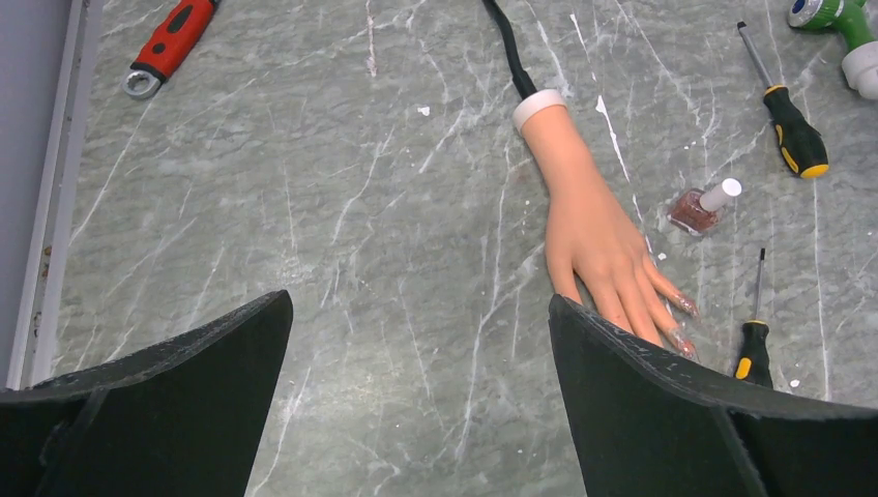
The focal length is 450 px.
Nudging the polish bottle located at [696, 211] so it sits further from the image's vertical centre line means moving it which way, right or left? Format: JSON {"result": "right"}
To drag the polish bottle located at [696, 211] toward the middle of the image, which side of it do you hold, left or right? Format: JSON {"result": "left"}
